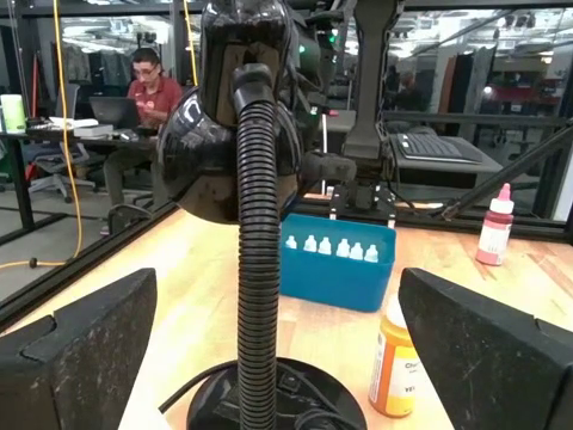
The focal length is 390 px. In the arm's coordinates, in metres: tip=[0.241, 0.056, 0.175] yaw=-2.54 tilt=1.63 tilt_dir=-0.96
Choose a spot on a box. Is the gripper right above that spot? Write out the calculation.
Box: pixel (334, 269)
Spot straight below the gripper: below the image
Offset right in the image ≈ 0.092 m
Offset up in the image ≈ 0.307 m
Image right, in the arm's axes = (cos(yaw), sin(yaw)) = (cos(-2.54), sin(-2.54)) = (-0.824, -0.566)
Image up, in the arm's axes = (-sin(yaw), cos(yaw)) = (0.566, -0.824)
Move = offset right × image right + offset up × image up = 0.092 × (-0.824, -0.566) + 0.307 × (0.566, -0.824) = (0.098, -0.305) m
New position = tip + move = (0.241, 0.056) + (0.098, -0.305) = (0.339, -0.249) m
Distance to move = √(0.098² + (-0.305)²) = 0.320 m
Lined up (within 0.02 m)? 0.320 ≥ 0.02, so no
